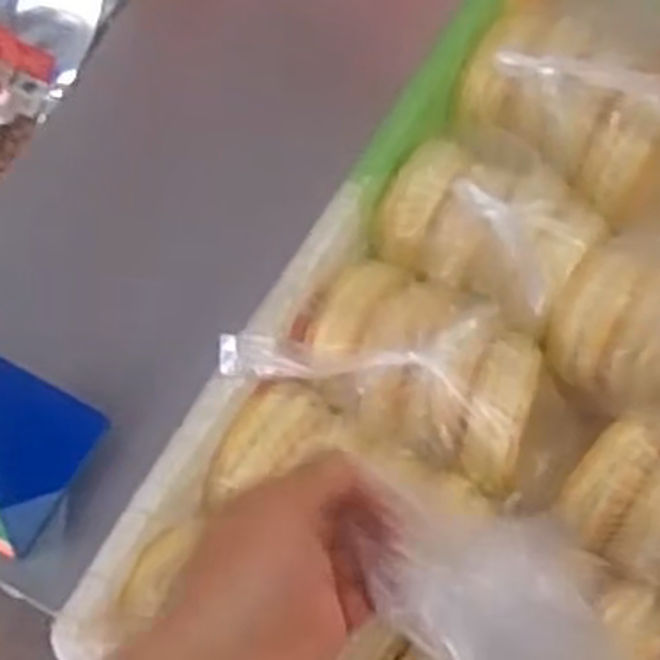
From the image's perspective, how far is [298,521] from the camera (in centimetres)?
47.4

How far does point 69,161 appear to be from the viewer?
96.7 centimetres

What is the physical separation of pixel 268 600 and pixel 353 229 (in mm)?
347

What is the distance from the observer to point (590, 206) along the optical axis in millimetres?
764

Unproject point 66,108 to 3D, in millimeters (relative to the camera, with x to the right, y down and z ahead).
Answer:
(-215, -180, 965)

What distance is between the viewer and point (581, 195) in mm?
760

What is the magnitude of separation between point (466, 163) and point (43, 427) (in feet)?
1.16

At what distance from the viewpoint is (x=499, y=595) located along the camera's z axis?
0.47 meters

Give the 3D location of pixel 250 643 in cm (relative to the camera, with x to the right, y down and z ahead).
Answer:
(-3.1, 12.4, 42.9)

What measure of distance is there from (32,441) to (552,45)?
0.46 meters

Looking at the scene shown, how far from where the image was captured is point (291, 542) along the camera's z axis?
1.522 ft

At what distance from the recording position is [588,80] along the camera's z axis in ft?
2.43

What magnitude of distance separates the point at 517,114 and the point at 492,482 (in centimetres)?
25.4

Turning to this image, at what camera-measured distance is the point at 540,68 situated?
0.74m

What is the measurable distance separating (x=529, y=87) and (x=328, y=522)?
36.6 cm

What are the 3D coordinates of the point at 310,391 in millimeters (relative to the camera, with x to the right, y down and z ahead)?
(-12, 41, 715)

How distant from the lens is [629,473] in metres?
0.65

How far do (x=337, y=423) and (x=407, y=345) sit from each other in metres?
0.07
